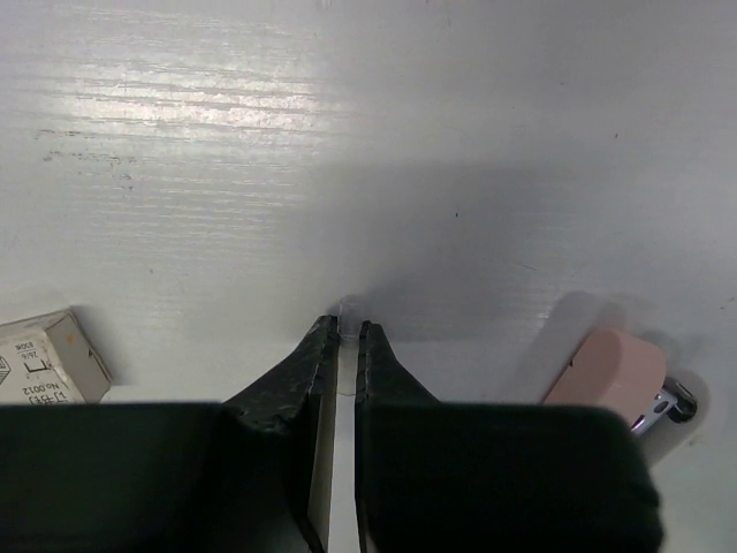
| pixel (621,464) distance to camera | 3 cm |
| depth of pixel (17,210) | 14 cm |
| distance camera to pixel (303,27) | 12 cm |
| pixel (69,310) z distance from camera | 15 cm |
